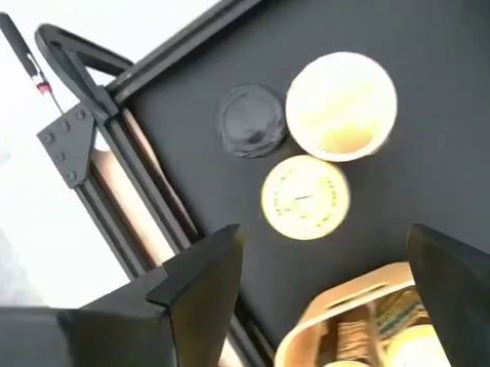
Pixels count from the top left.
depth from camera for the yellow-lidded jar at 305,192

188 mm

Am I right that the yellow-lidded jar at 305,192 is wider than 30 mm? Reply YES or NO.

YES

